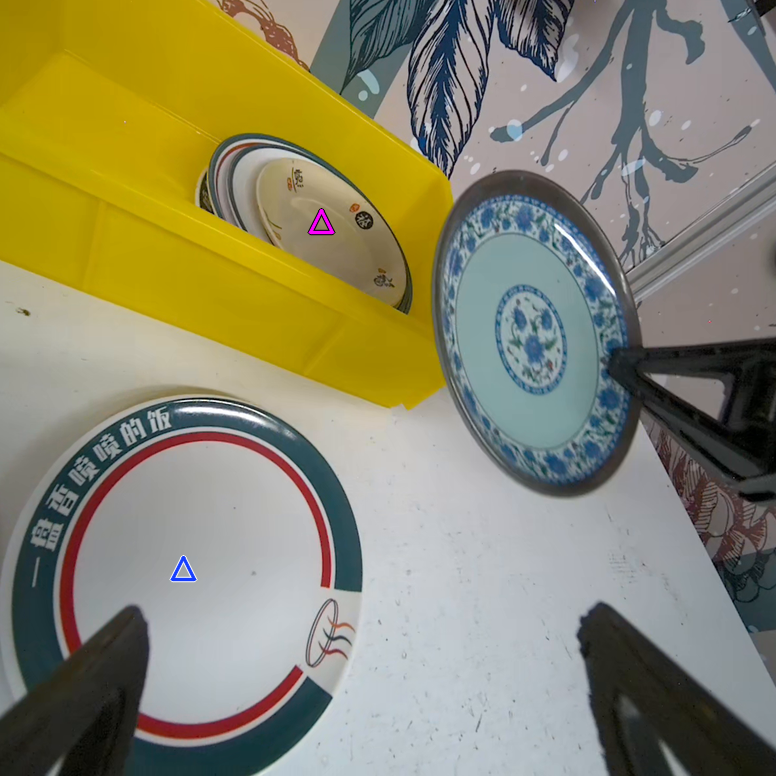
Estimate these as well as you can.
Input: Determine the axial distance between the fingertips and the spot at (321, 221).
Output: ~35.7 centimetres
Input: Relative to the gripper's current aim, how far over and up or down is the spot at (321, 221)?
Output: Left by 3.2 centimetres, up by 2.3 centimetres
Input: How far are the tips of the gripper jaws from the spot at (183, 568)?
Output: ~17.3 centimetres
